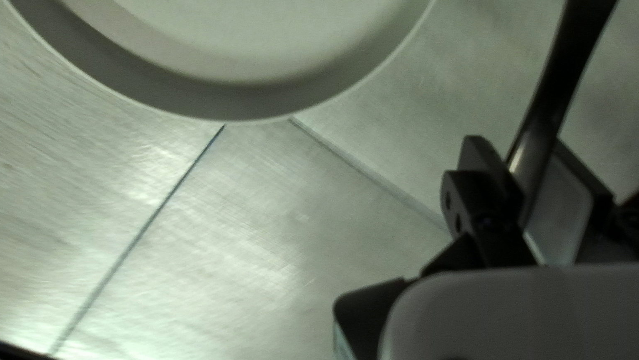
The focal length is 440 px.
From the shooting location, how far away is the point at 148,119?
294 mm

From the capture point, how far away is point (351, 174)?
332 mm

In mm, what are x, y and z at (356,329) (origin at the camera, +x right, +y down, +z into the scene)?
(8, 33, 100)

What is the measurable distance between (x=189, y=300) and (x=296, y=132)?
0.179 meters

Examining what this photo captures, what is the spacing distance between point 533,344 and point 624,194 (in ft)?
1.237

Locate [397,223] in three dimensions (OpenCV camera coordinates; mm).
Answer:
(63, 35, 362)

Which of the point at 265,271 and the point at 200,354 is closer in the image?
the point at 265,271

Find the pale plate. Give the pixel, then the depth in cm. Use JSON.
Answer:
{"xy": [253, 104], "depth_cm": 28.1}

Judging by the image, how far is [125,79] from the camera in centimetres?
26.3

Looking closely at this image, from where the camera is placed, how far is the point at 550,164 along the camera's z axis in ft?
0.456

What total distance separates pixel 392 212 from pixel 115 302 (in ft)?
0.780

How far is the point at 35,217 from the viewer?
0.323m

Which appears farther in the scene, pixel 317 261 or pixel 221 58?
pixel 317 261

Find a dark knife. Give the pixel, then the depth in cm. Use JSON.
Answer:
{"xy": [575, 45], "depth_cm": 10.8}

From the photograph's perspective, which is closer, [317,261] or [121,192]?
[121,192]

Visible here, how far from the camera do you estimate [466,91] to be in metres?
0.307

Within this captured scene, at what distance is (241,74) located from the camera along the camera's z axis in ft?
0.921

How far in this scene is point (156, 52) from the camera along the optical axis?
0.269 meters

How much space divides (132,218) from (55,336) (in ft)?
0.477
